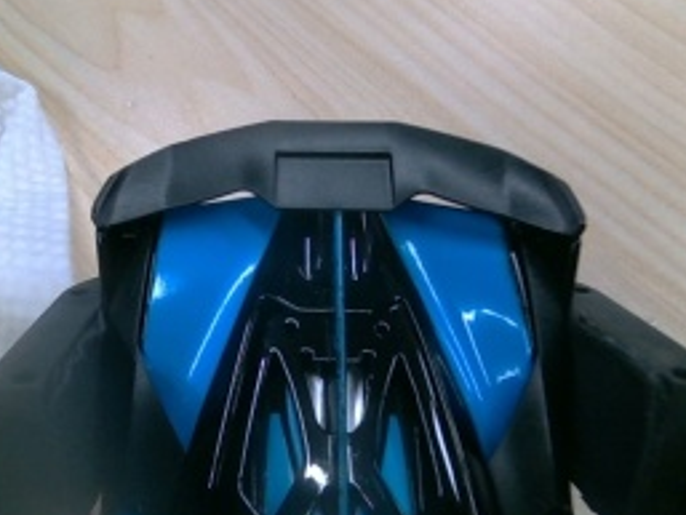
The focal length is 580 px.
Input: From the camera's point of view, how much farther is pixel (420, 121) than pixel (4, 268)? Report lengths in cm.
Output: 3
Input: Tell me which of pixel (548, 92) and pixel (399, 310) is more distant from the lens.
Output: pixel (548, 92)
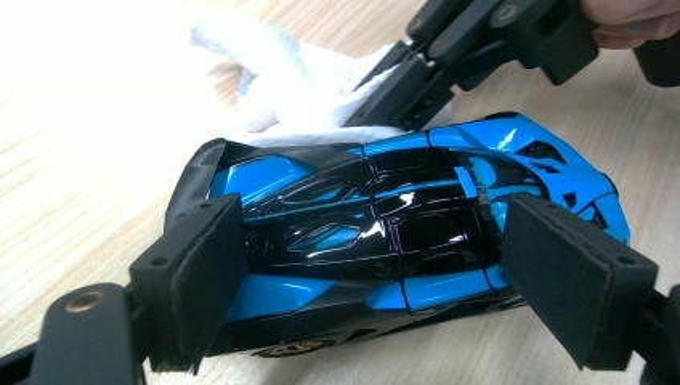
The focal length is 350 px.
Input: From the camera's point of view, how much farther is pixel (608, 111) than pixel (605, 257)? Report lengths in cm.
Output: 11
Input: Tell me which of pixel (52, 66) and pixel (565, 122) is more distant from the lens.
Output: pixel (52, 66)
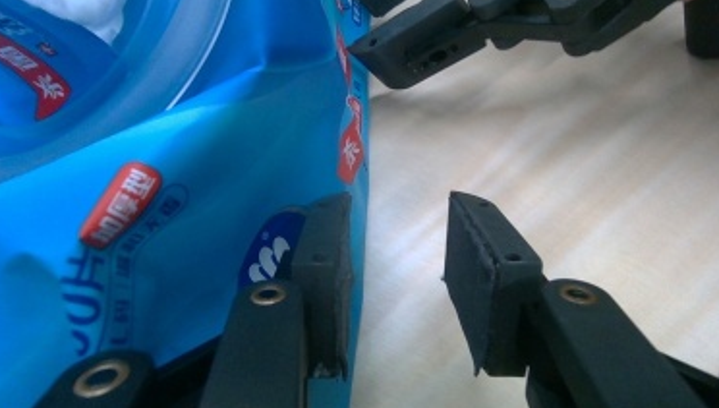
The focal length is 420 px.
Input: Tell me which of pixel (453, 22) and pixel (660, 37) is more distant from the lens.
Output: pixel (660, 37)
